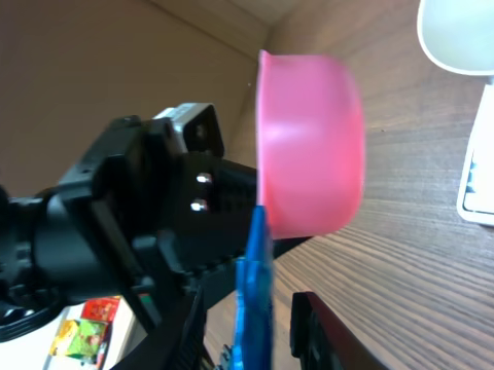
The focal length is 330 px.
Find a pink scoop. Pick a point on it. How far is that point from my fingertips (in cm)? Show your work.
Where the fingertips would meet: at (252, 306), depth ≈ 9.5 cm
Pink scoop: at (310, 119), depth ≈ 10.7 cm
Forward = object depth − fingertip depth = 10.7 − 9.5 = 1.2 cm
Right of the fingertips ≈ 1.9 cm
Down from the fingertips ≈ -5.5 cm
Distance = √(forward² + right² + down²) = √(1.2² + 1.9² + (-5.5)²) = 5.9 cm
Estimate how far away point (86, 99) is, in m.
0.781
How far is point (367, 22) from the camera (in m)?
0.497
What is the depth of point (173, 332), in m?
0.068
